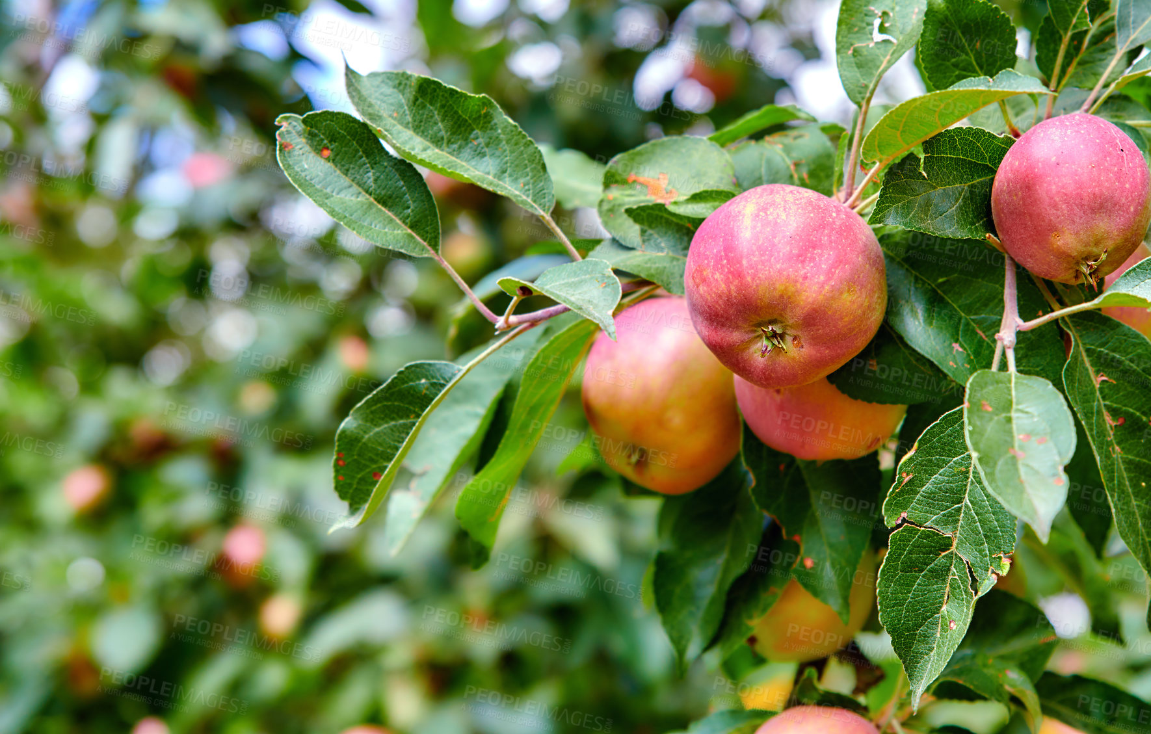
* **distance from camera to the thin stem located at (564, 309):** 40.6 centimetres
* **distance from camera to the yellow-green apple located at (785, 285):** 34.5 centimetres
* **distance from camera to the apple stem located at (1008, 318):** 34.0 centimetres
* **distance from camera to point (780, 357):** 35.1 centimetres
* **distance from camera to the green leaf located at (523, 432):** 44.0 centimetres
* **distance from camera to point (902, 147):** 34.0 centimetres
